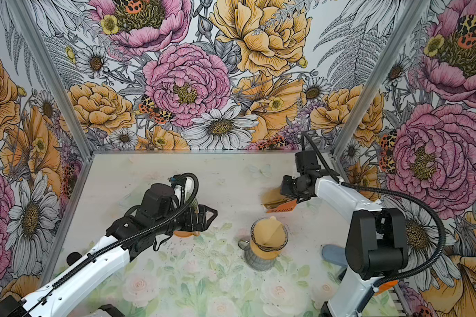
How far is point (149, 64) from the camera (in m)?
0.97
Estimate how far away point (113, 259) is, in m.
0.49
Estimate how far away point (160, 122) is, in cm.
116.7
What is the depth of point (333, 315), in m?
0.65
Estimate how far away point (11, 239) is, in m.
0.78
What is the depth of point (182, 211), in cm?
53.1
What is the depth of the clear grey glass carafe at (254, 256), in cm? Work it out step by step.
Actual size ≈ 12.7 cm
Opposite edges: (237, 246), (270, 267)
Apparent size = √((270 − 237)² + (267 − 246)²) = 39 px
Focal length ≈ 260 px
Depth = focal length × actual size ÷ apparent size = 260 × 12.7 ÷ 39 = 84.7 cm
